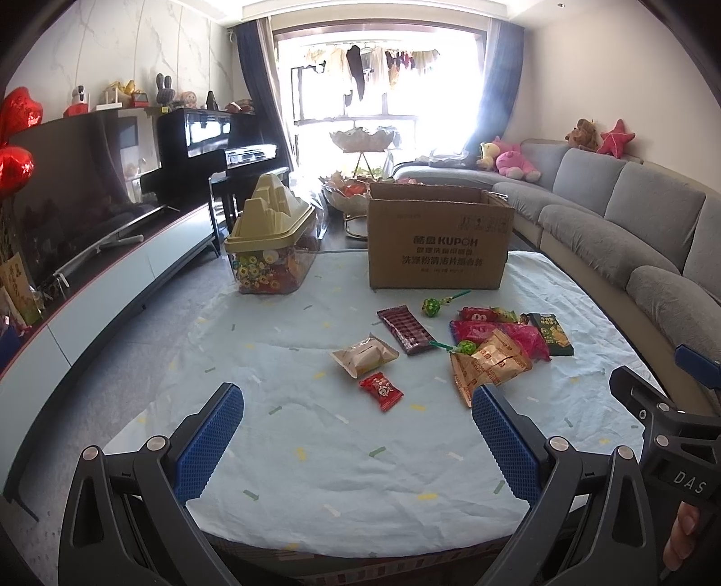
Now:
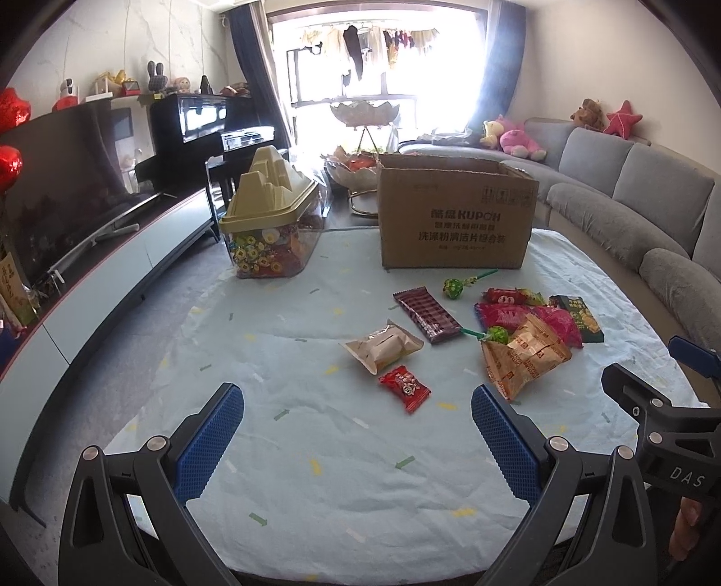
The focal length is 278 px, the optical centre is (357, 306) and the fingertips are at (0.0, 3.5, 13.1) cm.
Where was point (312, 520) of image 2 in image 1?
[295, 497]
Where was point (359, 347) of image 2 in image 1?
[344, 356]
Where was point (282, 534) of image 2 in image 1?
[268, 509]
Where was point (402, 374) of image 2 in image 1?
[379, 379]
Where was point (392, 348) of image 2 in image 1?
[371, 357]
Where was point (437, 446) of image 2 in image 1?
[406, 440]
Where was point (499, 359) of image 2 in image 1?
[464, 368]
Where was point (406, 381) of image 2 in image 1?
[381, 384]
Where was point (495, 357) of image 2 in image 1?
[461, 367]
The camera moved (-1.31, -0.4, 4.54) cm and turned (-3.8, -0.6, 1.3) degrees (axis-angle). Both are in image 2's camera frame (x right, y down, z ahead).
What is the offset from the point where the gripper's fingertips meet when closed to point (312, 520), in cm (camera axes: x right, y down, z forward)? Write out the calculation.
Match in image 1: (295, 497)
Lens distortion: too large to triangulate
Depth ≈ 14.7 cm
Right of the camera ≈ -3.0 cm
Down from the camera ≈ 14.6 cm
From the fingertips = (right, down, depth) − fingertips = (-3.0, 14.6, 14.7) − (0.0, 3.5, 13.1) = (-3.0, 11.1, 1.6) cm
Would closing now pinch that exact spot? no
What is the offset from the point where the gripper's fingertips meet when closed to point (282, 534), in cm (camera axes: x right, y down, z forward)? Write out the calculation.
Match in image 1: (268, 509)
Lens distortion: too large to triangulate
Depth ≈ 13.6 cm
Right of the camera ≈ -5.1 cm
Down from the camera ≈ 15.5 cm
From the fingertips = (right, down, depth) − fingertips = (-5.1, 15.5, 13.6) − (0.0, 3.5, 13.1) = (-5.1, 12.0, 0.5) cm
Would closing now pinch that exact spot? no
